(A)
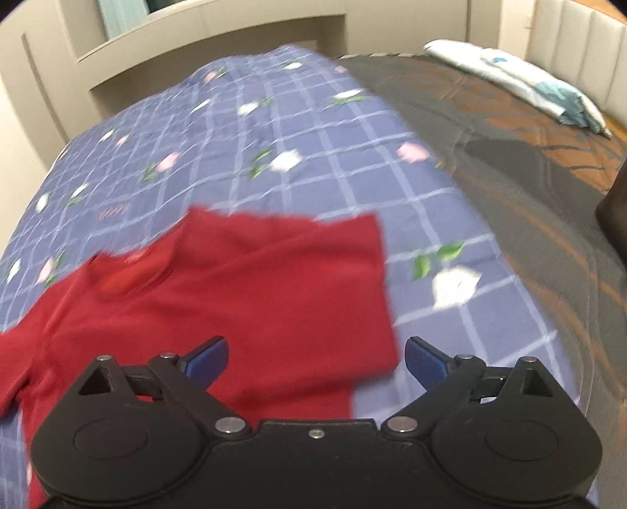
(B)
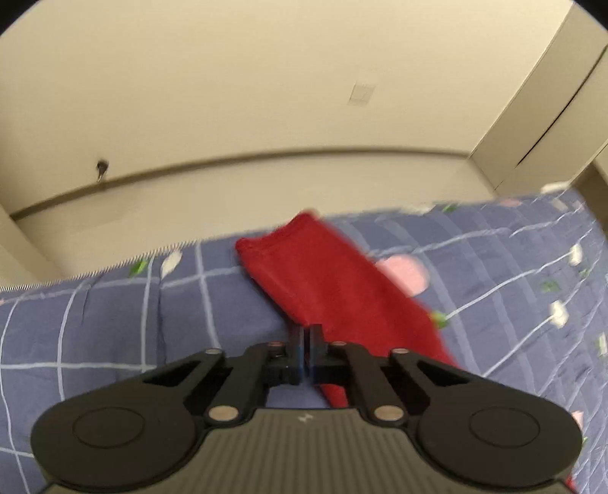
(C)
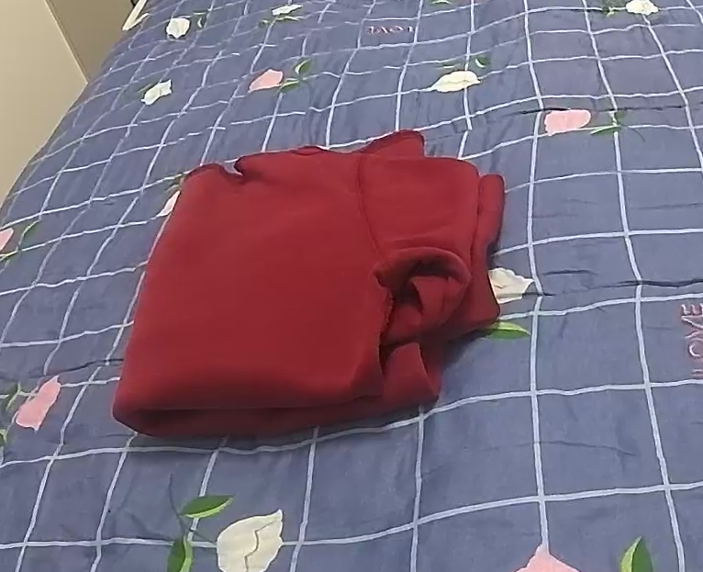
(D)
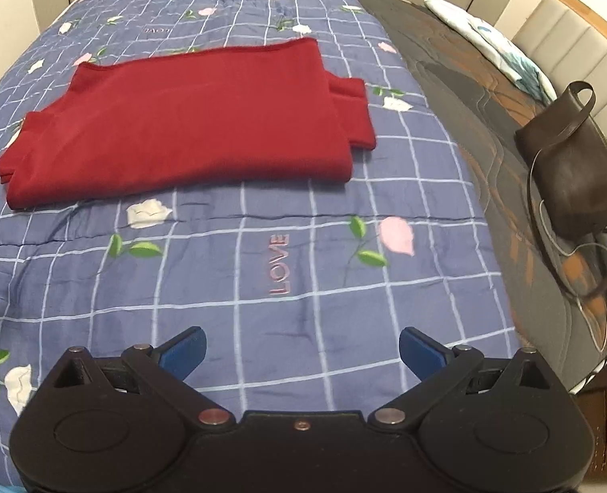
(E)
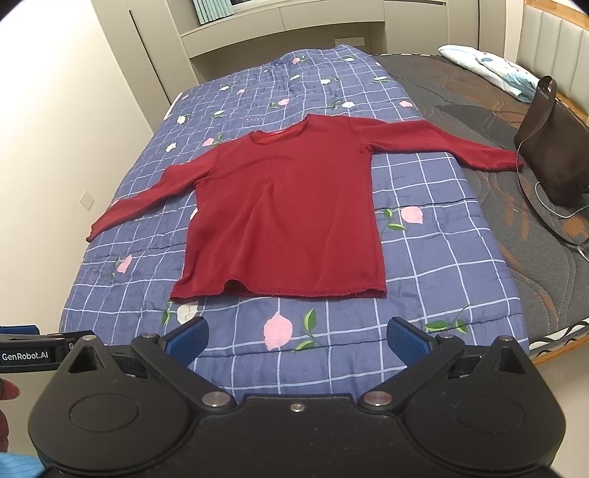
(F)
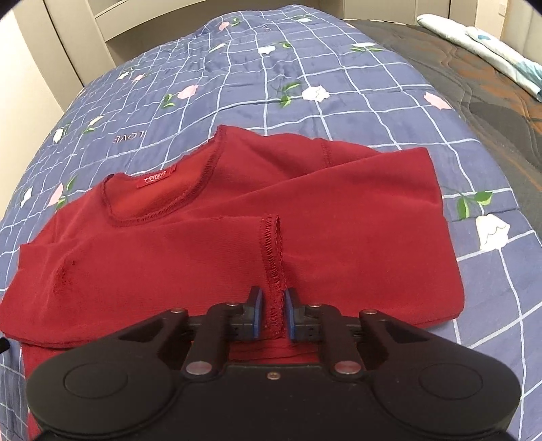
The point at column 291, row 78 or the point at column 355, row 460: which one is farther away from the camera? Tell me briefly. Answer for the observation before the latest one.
The point at column 291, row 78 is deeper.
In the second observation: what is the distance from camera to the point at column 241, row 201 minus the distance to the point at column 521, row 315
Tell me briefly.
The point at column 241, row 201 is 684 millimeters farther back.
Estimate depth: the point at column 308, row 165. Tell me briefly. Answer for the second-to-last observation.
571 millimeters or so.
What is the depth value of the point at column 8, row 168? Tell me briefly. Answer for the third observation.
Roughly 1732 millimeters from the viewpoint.
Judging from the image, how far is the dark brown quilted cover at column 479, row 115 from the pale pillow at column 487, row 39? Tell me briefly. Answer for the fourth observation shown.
That's roughly 623 millimeters.
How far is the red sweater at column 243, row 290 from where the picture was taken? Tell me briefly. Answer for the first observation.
Somewhere near 247 millimeters.
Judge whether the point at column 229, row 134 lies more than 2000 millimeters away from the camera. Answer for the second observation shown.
no
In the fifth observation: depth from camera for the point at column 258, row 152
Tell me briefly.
652 millimeters from the camera.
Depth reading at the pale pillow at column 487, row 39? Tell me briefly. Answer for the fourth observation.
About 765 millimeters from the camera.
